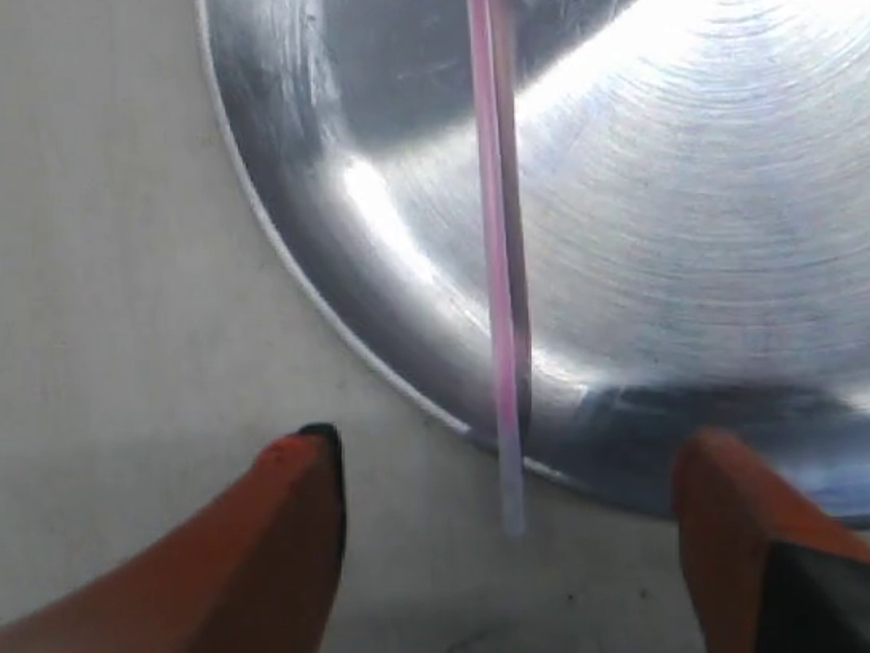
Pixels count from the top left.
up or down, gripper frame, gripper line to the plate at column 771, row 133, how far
3.9 cm up.
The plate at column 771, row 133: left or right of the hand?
Right.
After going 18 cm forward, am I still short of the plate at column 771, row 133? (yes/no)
No.
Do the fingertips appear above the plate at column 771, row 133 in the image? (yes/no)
No.
